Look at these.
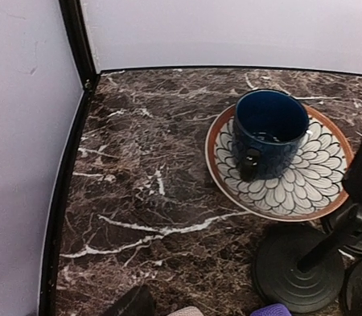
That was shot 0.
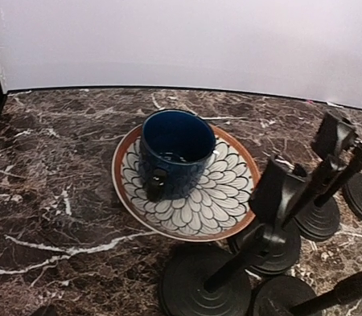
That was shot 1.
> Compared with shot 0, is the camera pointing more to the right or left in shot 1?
right
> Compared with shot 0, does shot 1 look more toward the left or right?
right
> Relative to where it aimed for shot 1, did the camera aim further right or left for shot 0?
left
